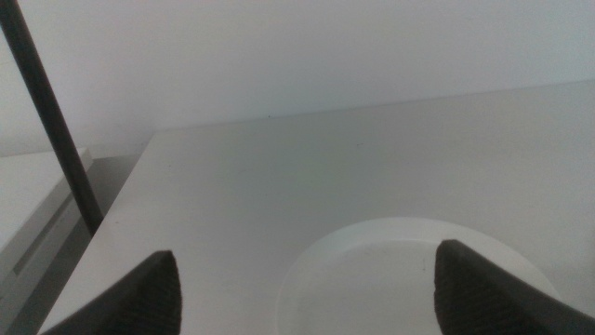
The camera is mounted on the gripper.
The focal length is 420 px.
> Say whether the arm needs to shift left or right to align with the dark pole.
Left.
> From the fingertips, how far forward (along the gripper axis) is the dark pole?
About 27.8 centimetres.
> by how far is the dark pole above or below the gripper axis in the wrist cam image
3.9 centimetres up.
